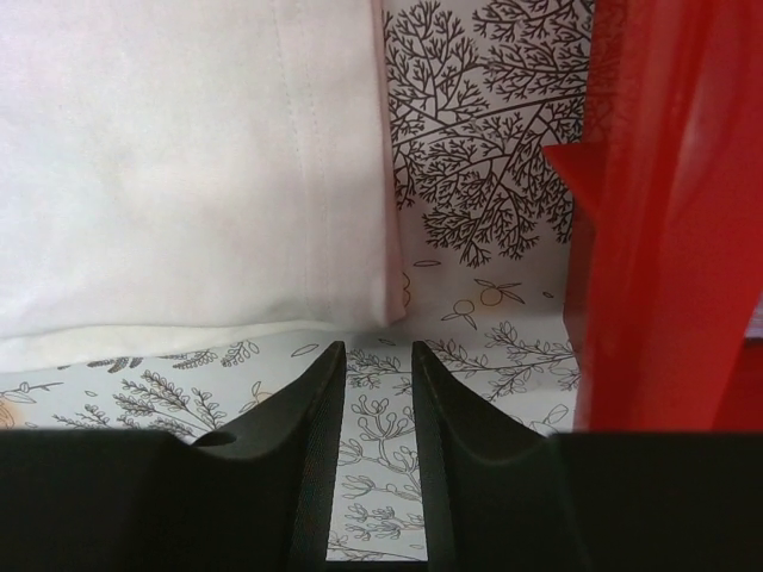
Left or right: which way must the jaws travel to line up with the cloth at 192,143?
left
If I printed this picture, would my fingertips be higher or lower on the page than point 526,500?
higher
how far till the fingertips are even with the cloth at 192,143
2.7 cm
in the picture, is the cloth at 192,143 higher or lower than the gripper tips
higher
